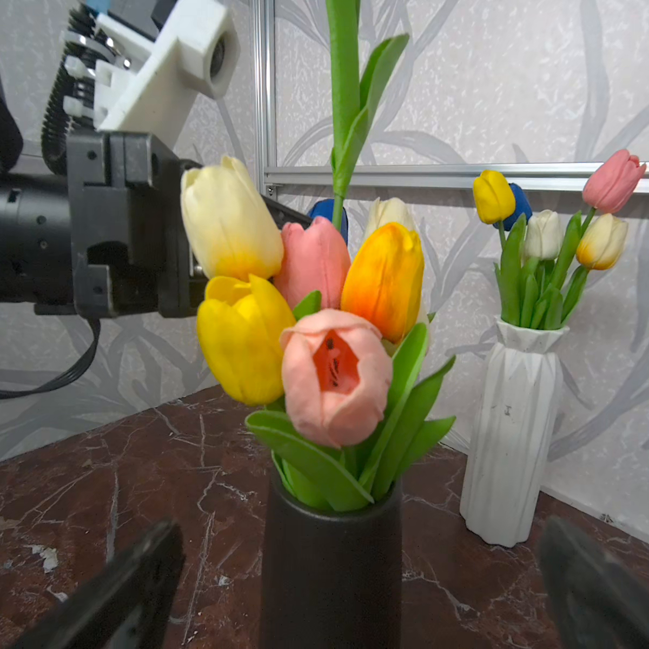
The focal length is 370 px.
Measuring each object's horizontal distance from the right edge of the image, which is closer, the white vase at <512, 431> or the black vase at <332, 557>? Answer in JSON. Answer: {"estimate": "the white vase"}
If a cord tied at the lens exactly reached the white vase at <512, 431>, would it be too short for the black vase at <332, 557>? Answer in JSON. Answer: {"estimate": "no"}
A curtain drawn sideways across the camera's view hides the black vase at <332, 557> sooner than the white vase at <512, 431>. Was it drawn from the right or left? Answer in JSON. Answer: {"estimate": "left"}
